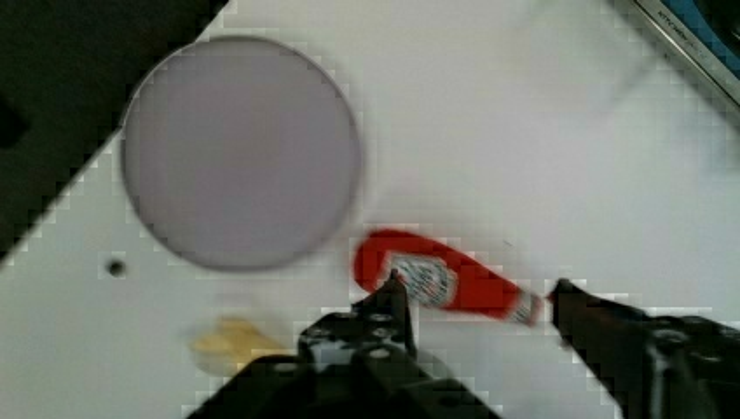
Am I right that point column 98, row 107 is closer to the camera than point column 639, row 135, or not? True or false?
Answer: false
Give me the range from the camera to point column 646, row 131. I need it in centimeters.
Answer: Its depth is about 56.0 cm.
Where along the depth axis is point column 75, row 224, counting from the camera, in centimeters?
Answer: 54.9 cm from the camera.
Measure the straight-line distance from point column 98, row 107 to point column 641, row 89. I need it in centimeters.
Answer: 126.0 cm or so.
How far does the camera sit from point column 641, row 89, in centimeters?
Answer: Point column 641, row 89 sits about 56.0 cm away.
What depth does the camera see point column 487, row 56 at, in centimeters?
Answer: Roughly 57.3 cm from the viewpoint.
